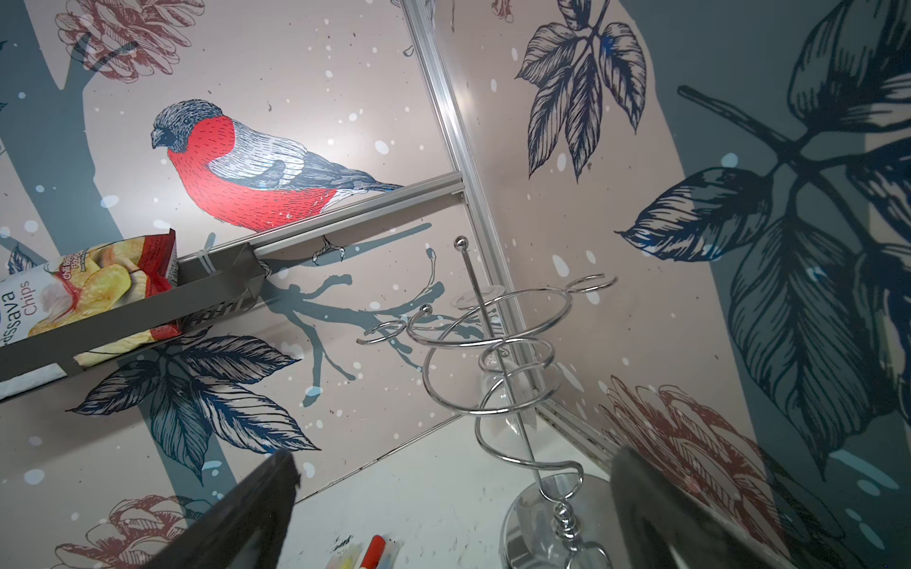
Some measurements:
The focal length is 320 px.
What is the depth gap between the gripper fingertips and the chrome spiral stand @ (555, 526), along the approach direction only?
12.4 cm
If the gripper were to line up with the chrome spiral stand @ (555, 526), would it shift left or right?
Right
